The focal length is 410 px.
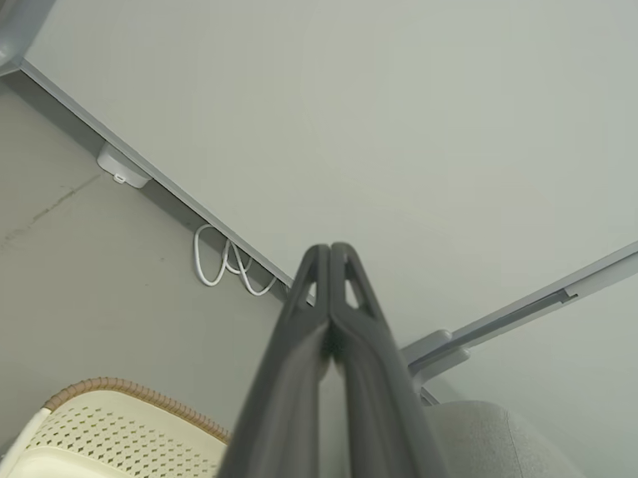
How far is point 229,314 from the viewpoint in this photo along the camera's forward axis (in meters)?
0.789

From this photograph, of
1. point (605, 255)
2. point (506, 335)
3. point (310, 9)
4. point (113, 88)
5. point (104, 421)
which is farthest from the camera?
point (506, 335)

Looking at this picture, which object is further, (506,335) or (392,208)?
(506,335)

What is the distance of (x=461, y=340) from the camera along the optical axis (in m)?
0.916

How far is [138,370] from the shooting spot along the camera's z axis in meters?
0.600

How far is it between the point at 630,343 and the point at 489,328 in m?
0.324

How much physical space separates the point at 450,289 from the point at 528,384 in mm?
389

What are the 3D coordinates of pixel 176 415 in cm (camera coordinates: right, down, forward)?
(-15.1, 18.8, 44.3)

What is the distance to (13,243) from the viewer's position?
0.563m

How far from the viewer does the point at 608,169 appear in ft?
2.116

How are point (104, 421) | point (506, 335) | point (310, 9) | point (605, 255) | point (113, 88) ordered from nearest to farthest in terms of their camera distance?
point (104, 421)
point (310, 9)
point (113, 88)
point (605, 255)
point (506, 335)

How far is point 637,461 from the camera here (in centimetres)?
114.3

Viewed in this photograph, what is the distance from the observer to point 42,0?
58.1 cm

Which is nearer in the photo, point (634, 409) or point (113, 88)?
point (113, 88)

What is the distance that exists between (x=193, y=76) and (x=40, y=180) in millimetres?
290

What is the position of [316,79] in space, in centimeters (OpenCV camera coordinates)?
(-0.3, -24.4, 61.3)

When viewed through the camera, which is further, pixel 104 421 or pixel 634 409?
pixel 634 409

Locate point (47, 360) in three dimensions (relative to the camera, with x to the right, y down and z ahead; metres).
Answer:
(-0.337, 0.151, 0.520)

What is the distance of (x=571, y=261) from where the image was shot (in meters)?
0.761

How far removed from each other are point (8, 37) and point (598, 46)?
2.836ft

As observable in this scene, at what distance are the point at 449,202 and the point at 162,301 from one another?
0.521m

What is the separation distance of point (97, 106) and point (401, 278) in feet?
2.071

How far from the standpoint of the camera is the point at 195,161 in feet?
2.352
